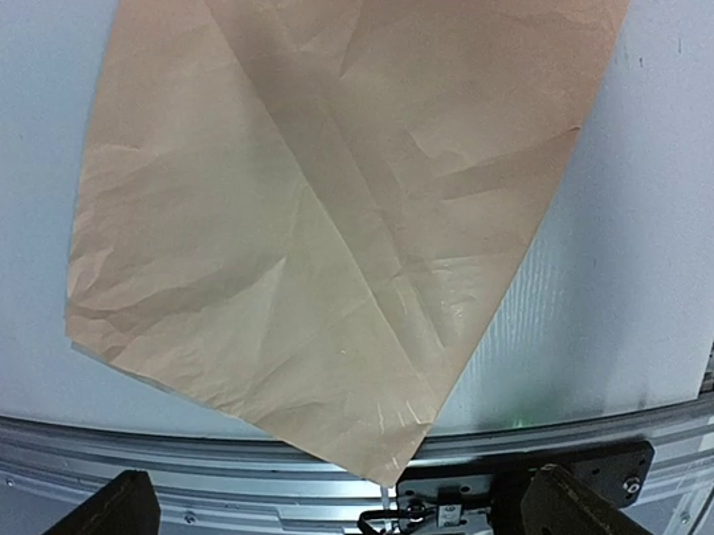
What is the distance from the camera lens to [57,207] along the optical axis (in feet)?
0.863

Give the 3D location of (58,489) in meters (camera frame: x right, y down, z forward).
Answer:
(-0.302, 0.227, 0.358)

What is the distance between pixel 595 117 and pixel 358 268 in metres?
0.162

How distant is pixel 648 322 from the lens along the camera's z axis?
0.261m

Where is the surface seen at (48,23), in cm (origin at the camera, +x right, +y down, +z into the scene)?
(-19.7, -15.8, 21.7)

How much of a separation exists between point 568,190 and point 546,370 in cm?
11.9

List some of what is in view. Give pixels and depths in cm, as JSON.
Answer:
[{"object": "paper", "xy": [325, 205], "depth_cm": 25.2}, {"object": "brushed metal rail", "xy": [192, 476], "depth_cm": 32.7}]

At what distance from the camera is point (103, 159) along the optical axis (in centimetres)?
24.9

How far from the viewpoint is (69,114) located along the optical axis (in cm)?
24.0

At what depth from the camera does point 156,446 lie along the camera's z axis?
0.327 m

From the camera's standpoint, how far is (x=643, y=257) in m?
0.246

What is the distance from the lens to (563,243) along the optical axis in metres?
0.248

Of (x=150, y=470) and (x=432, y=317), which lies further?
(x=150, y=470)

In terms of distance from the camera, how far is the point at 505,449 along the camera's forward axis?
0.970ft

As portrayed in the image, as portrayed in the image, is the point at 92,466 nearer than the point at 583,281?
No

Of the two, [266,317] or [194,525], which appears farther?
[194,525]

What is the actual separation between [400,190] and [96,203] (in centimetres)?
19.3
